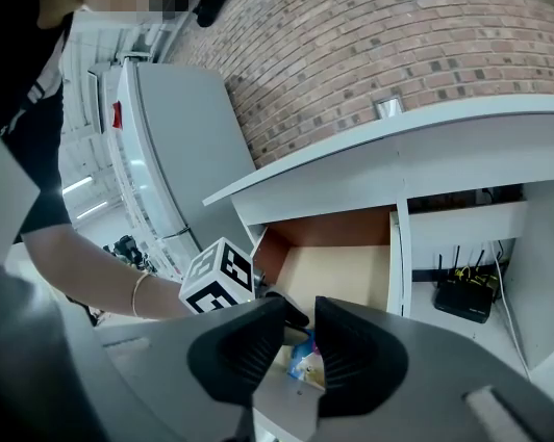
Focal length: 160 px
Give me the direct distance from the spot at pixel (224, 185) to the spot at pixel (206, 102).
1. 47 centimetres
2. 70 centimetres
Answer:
1.
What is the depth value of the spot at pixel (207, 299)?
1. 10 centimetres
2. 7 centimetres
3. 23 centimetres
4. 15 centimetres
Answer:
4.
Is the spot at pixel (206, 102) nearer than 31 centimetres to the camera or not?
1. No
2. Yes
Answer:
1.
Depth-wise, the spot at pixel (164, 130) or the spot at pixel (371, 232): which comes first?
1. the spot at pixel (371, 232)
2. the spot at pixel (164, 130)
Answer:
1.
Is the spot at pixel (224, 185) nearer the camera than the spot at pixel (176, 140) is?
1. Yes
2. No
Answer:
2.
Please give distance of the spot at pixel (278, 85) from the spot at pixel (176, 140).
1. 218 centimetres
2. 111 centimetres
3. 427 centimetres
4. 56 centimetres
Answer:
4.
